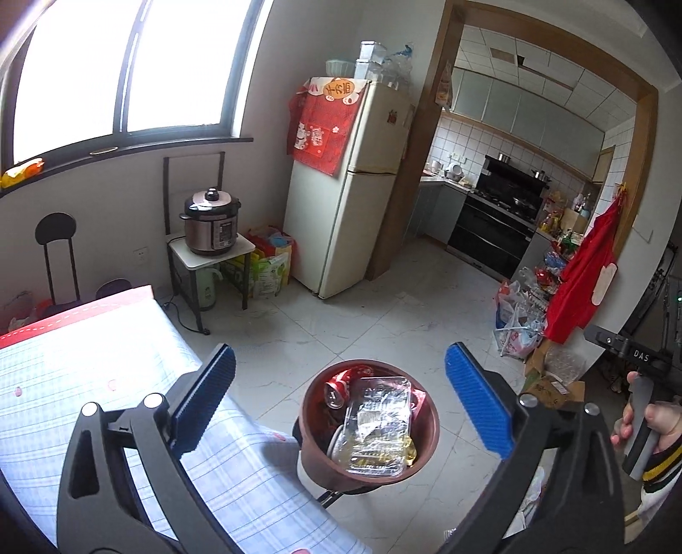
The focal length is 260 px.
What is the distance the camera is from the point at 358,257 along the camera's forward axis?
176.9 cm

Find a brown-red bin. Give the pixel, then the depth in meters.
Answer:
[309, 409], 0.404 meters

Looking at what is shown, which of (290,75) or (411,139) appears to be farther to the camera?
(411,139)

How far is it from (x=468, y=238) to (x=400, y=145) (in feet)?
5.92

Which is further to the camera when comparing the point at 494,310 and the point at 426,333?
the point at 494,310

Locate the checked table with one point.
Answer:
(85,362)

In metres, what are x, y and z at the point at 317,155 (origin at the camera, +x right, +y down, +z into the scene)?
(-0.133, -0.657, 1.359)

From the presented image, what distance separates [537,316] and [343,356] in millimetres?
1585

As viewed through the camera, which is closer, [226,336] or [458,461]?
[458,461]

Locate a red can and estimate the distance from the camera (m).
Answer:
(337, 386), 0.427 m

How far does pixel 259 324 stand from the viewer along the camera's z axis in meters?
1.43

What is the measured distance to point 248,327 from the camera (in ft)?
4.55

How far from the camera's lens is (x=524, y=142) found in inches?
87.41

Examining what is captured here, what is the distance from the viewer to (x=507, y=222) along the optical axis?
8.031 ft

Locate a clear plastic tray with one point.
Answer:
[377, 431]

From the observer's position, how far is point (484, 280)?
262.9 centimetres

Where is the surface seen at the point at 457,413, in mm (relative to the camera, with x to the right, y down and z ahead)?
(623, 756, 1171)

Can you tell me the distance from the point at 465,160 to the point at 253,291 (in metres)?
3.05

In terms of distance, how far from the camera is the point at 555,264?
178.5 centimetres

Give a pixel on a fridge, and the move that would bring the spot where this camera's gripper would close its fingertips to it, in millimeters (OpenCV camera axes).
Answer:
(354, 192), offset (69, -468, 1227)

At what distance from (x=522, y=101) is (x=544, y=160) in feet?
2.57

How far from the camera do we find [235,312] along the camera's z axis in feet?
4.75

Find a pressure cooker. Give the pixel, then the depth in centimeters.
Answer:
[211, 222], 102.3 centimeters
